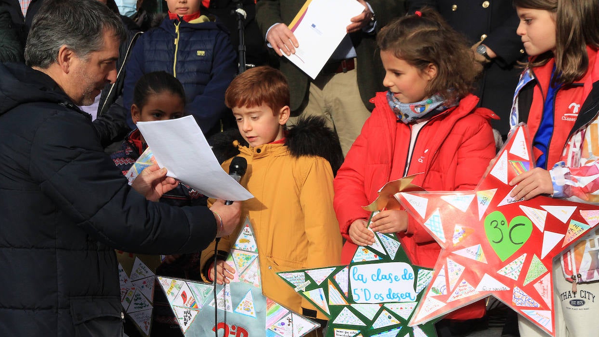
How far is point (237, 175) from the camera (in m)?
3.229
